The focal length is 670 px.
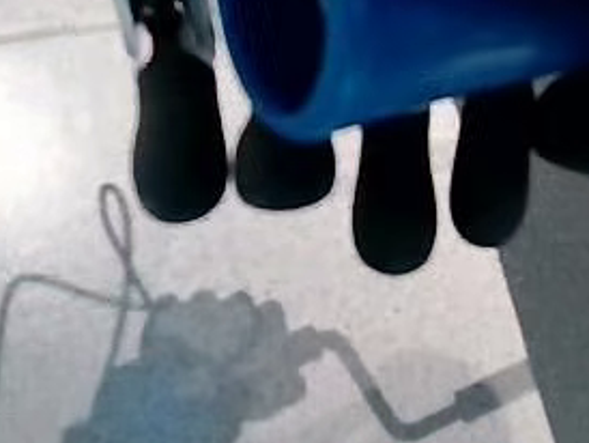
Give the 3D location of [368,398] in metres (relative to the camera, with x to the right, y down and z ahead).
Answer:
(0.049, 0.119, 0.437)

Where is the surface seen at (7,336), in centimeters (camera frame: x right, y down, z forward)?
(-15.5, 6.4, 37.8)

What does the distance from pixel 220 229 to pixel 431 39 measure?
0.356 metres

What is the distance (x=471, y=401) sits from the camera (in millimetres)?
459

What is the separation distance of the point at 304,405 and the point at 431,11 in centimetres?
37.6

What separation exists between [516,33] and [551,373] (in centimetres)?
45.4

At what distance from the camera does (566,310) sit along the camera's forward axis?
49.1cm

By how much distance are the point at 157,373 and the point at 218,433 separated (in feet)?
0.170

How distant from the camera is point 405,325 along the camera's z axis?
45.3 cm

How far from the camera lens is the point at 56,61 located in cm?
41.3

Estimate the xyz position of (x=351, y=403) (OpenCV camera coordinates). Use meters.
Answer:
(0.037, 0.121, 0.433)

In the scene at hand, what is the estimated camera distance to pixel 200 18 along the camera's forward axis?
123 millimetres

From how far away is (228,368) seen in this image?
412 mm

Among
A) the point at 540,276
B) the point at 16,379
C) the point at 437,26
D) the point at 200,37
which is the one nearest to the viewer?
the point at 437,26

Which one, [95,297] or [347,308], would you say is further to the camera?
[347,308]

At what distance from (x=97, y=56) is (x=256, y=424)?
241 millimetres

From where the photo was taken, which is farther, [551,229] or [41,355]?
[551,229]

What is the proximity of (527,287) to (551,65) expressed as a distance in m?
0.428

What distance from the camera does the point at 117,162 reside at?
41.3 cm

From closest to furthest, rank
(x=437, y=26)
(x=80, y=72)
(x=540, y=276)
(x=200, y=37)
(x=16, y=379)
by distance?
(x=437, y=26) < (x=200, y=37) < (x=16, y=379) < (x=80, y=72) < (x=540, y=276)

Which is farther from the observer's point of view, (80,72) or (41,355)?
(80,72)

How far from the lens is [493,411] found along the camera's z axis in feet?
1.516

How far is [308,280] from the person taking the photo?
438mm
